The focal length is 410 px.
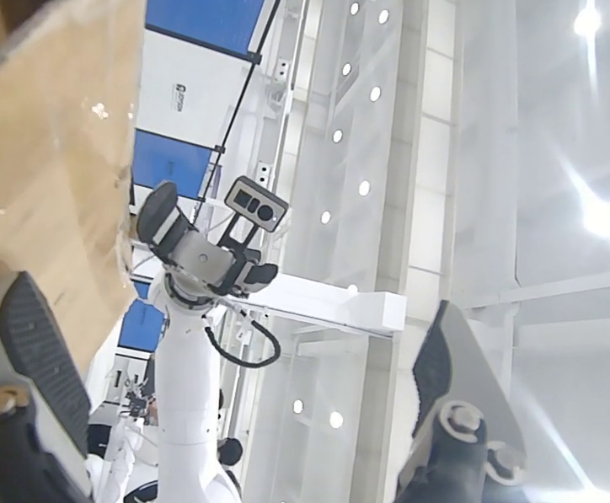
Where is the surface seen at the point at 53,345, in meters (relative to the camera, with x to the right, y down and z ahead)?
(-0.064, 0.024, 0.093)

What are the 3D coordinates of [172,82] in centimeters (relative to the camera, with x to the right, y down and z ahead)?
(-107.0, -138.3, 323.7)

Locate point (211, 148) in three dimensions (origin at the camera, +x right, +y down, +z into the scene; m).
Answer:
(-0.928, -1.038, 4.049)

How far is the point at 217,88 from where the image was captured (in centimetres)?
327.3

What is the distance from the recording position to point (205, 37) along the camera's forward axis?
2812 mm

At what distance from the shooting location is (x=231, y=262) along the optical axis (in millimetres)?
390

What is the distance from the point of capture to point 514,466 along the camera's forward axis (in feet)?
0.261

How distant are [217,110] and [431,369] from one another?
12.194ft

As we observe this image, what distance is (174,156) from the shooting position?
4.204 meters

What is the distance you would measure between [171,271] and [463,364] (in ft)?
1.185

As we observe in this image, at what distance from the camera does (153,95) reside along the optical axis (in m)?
3.395

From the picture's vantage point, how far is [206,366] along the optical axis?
505 millimetres

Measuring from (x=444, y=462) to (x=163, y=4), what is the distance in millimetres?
3139

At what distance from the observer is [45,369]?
8.3 centimetres

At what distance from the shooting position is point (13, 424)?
6.5 cm
